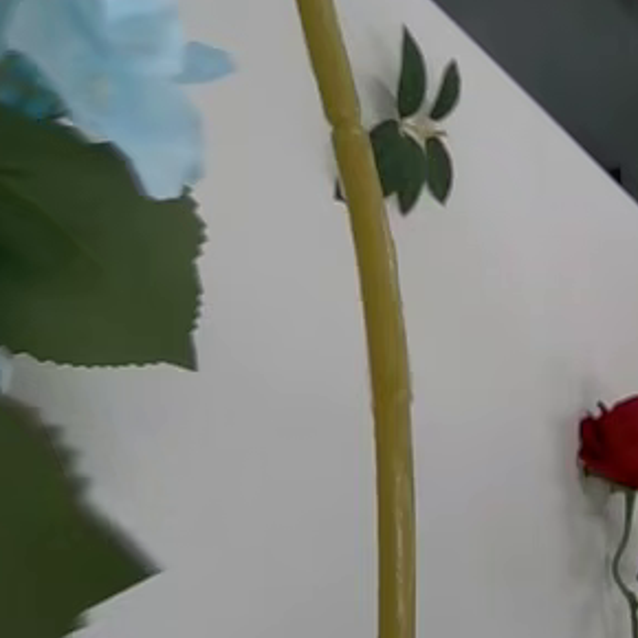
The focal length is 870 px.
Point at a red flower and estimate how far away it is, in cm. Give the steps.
Location: (634, 445)
Edges: (635, 397), (635, 489)
Size in pixels = 489 - 397 = 92 px
Real size ≈ 6.8 cm
Distance from the camera = focal length × real size / size in pixels = 870 × 6.8 / 92 = 64.3 cm
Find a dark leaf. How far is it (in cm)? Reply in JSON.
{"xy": [412, 78], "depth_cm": 56.8}
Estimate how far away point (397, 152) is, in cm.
54.2
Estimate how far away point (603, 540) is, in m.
0.661
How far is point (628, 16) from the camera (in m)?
4.014
